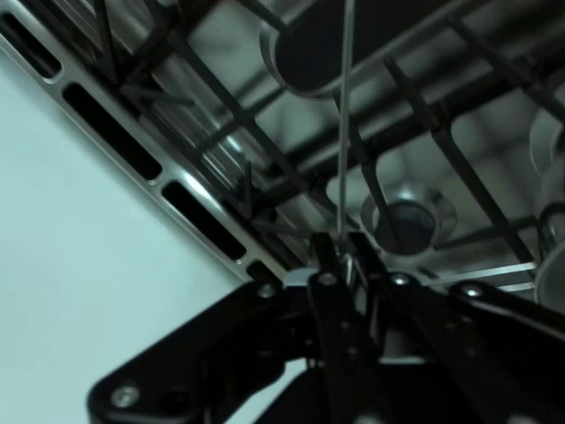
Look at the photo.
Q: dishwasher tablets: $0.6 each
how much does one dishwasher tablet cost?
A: one dishwasher tablet costs $0.6.
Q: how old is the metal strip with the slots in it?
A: i can't tell its age from a photo.
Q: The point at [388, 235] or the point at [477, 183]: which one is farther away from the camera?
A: point at [388, 235]
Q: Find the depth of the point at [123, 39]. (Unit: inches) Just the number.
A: 18.4
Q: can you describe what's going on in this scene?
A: a black gripper is reaching over a dark wire rack with prongs sticking up, and there's shiny metal underneath. a slotted metal strip runs diagonally along the left, next to a plain pale blue-green area.
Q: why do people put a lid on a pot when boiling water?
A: the lid traps heat, so the water boils faster.
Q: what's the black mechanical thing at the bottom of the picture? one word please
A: gripper
